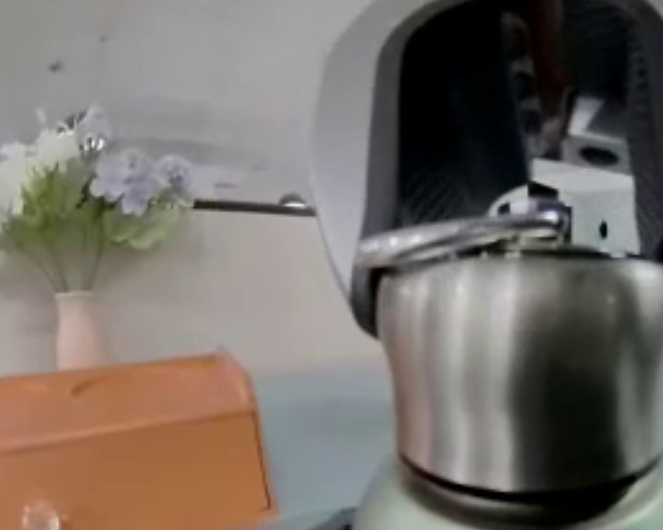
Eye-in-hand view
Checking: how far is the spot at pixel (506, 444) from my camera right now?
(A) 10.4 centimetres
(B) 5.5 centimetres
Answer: (B) 5.5 centimetres
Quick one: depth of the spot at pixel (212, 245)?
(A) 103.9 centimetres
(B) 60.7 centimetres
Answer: (B) 60.7 centimetres
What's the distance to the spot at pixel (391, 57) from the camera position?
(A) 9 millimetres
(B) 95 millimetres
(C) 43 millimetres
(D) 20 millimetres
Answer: (B) 95 millimetres
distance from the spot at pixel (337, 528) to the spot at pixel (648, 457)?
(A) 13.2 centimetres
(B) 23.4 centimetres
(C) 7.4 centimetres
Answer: (C) 7.4 centimetres
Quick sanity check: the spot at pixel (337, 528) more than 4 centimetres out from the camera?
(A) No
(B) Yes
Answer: (B) Yes
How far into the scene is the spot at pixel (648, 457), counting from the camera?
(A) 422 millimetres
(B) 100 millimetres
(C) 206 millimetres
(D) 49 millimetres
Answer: (D) 49 millimetres
